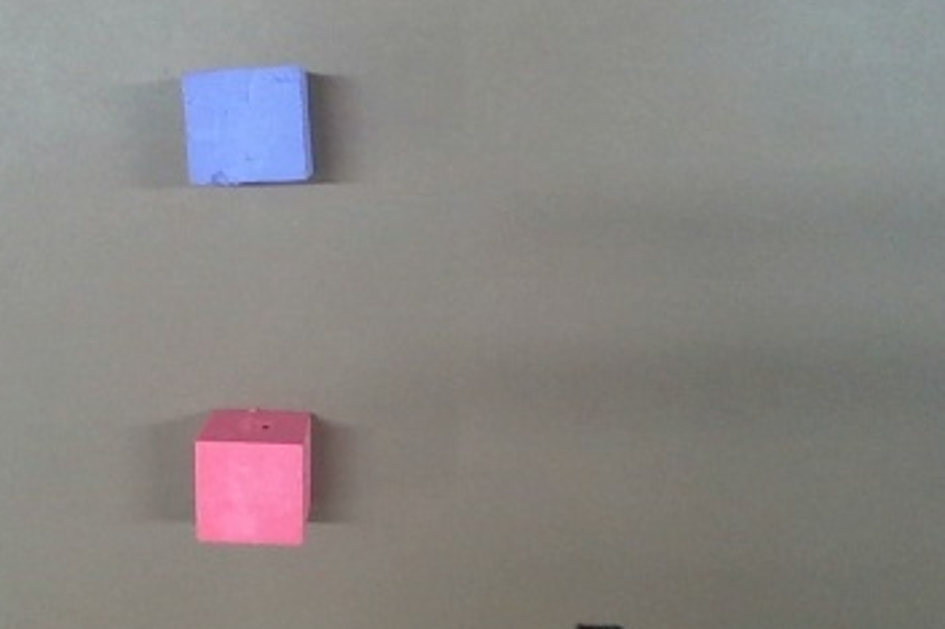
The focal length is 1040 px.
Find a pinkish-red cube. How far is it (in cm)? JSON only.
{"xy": [250, 483], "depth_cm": 57.3}
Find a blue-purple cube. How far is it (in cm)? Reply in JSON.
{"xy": [247, 127], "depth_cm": 53.9}
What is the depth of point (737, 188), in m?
0.59
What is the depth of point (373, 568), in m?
0.64
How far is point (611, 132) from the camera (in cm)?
58.7
